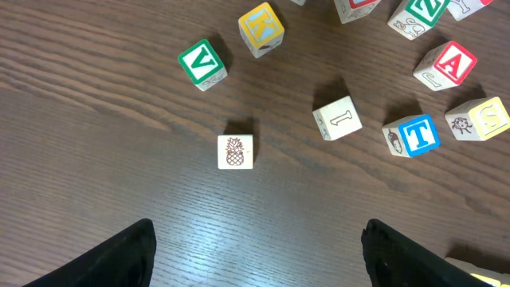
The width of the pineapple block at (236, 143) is 3 cm.
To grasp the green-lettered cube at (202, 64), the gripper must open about 3 cm.
